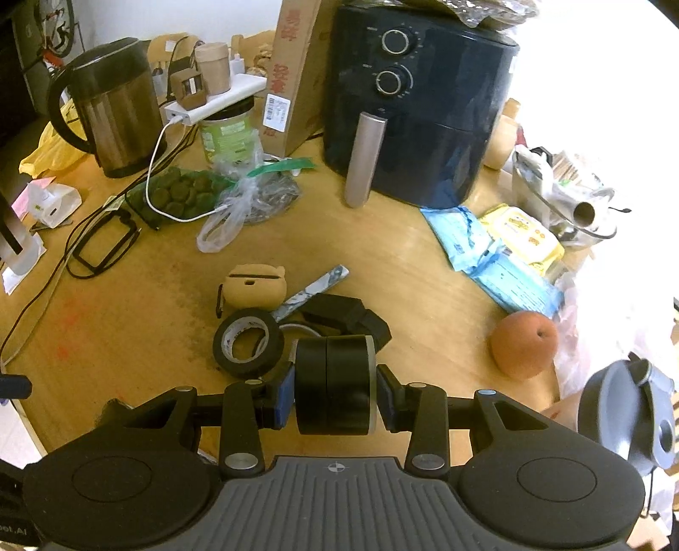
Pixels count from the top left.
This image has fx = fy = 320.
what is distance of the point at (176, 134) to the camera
56.7 cm
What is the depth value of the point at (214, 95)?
37.5 cm
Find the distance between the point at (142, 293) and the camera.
35.2 cm
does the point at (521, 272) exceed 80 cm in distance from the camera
no
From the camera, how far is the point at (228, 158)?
45.7 cm
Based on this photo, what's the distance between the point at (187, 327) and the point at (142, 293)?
8.9 cm
